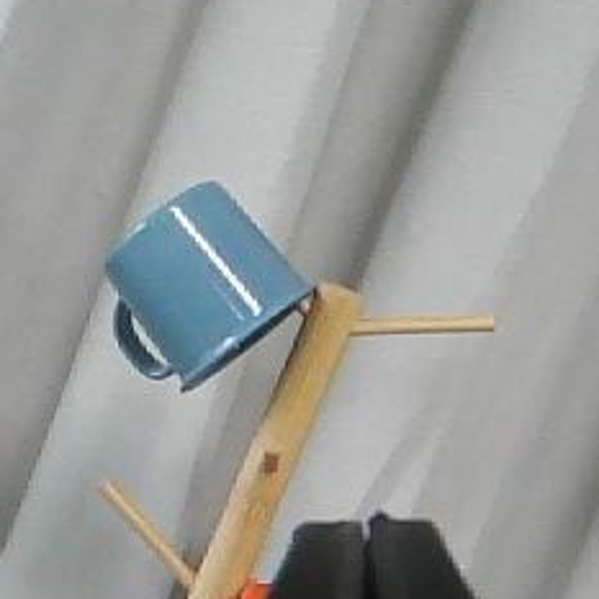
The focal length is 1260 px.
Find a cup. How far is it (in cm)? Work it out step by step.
Location: (201, 284)
Opposite edges: (134, 227), (244, 349)
Apparent span = sqrt((244 - 134)^2 + (349 - 227)^2) = 164 px
Actual span: about 7.0 cm
Depth = focal length * actual span / apparent span = 1260 * 7.0 / 164 = 53.8 cm
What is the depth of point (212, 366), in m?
0.53
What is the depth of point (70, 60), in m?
0.70
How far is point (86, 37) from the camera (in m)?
0.70
